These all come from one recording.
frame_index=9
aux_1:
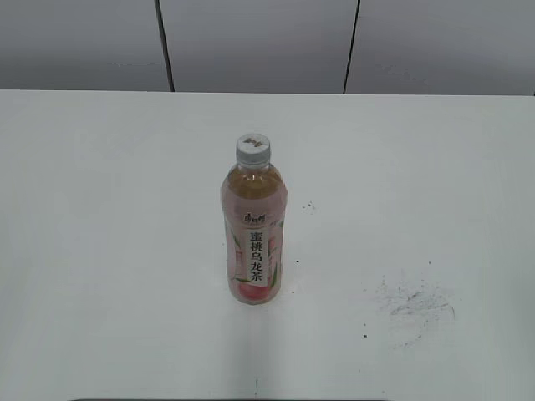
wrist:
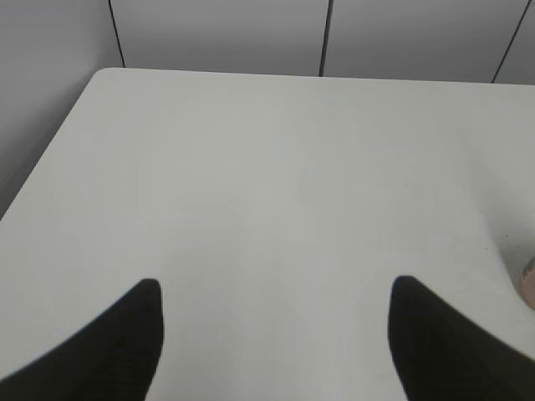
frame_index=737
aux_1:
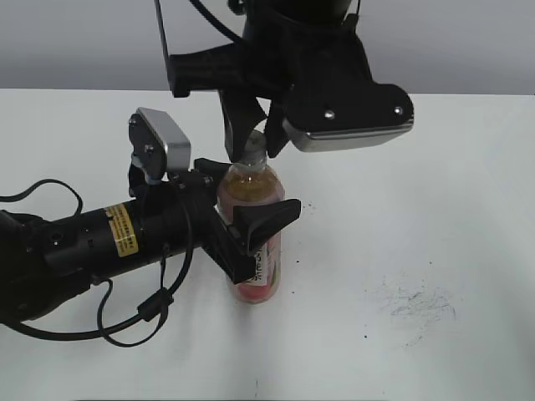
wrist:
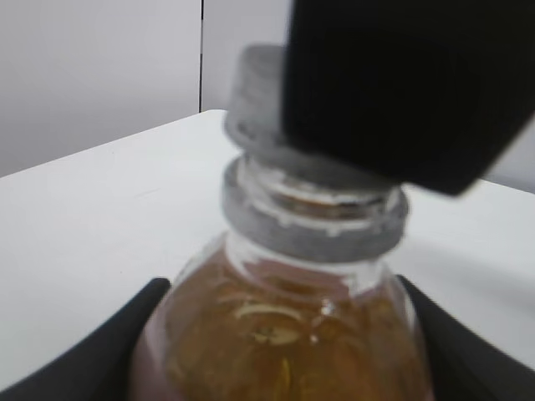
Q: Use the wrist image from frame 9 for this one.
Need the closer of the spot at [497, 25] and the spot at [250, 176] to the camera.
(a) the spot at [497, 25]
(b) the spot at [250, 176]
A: b
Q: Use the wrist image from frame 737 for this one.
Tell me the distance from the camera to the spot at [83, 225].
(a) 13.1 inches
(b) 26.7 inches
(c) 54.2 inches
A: a
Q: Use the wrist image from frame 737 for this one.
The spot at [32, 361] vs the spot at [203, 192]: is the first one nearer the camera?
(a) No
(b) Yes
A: b
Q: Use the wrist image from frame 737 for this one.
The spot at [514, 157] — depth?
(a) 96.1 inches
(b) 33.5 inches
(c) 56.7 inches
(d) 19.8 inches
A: d
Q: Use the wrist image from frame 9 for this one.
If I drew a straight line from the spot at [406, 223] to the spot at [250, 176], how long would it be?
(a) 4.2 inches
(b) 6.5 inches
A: b
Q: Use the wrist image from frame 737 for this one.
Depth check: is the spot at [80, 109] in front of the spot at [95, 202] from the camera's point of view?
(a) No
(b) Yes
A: a
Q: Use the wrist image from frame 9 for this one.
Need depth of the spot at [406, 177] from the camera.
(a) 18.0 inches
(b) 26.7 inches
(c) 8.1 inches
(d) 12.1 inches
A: a
